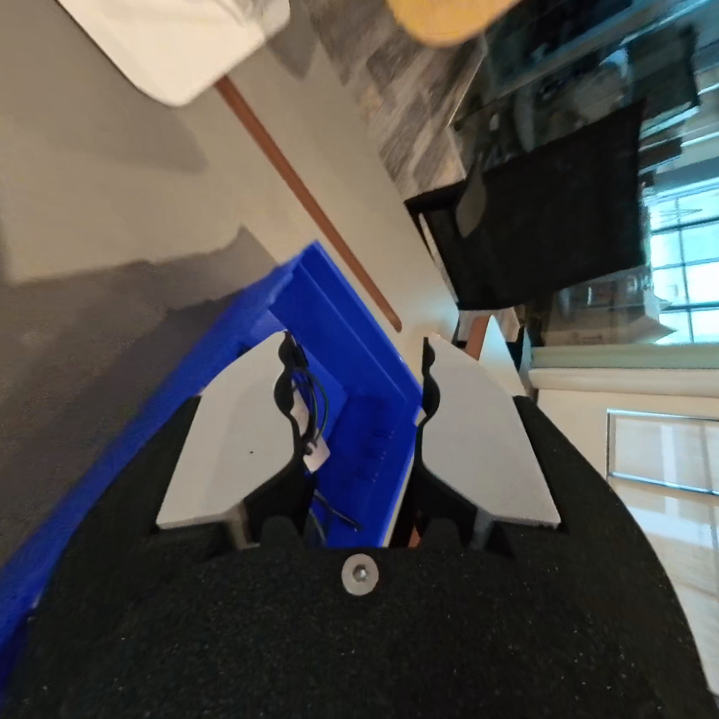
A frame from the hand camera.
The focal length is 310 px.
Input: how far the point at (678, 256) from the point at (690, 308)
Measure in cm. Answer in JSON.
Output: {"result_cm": 87.1}
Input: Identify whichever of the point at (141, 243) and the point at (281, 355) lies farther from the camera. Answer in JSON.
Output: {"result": "point at (141, 243)"}
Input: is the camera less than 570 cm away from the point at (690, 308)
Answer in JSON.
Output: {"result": true}
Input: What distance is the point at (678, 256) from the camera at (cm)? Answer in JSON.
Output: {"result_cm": 394.4}
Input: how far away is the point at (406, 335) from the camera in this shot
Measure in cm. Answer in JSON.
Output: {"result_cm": 49.3}
